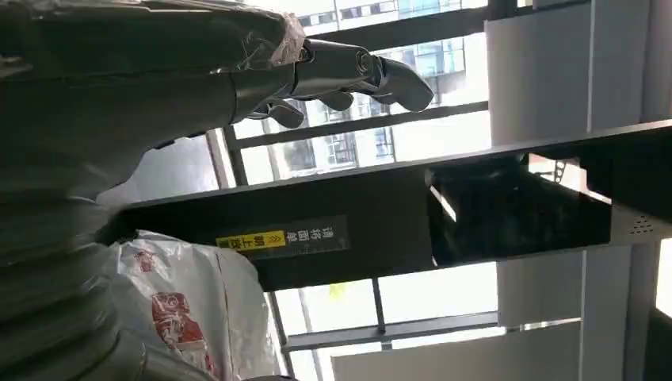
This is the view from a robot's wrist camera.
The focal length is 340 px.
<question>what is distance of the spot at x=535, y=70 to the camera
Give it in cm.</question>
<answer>around 204.9 cm</answer>
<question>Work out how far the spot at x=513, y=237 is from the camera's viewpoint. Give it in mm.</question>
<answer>around 427 mm</answer>
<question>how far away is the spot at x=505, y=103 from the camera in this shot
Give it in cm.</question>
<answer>around 211.4 cm</answer>
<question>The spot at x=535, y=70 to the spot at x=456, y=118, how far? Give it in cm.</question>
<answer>around 55.0 cm</answer>
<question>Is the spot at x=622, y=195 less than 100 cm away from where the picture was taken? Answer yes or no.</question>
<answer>yes</answer>
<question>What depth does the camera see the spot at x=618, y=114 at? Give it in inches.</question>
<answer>around 74.3 in</answer>
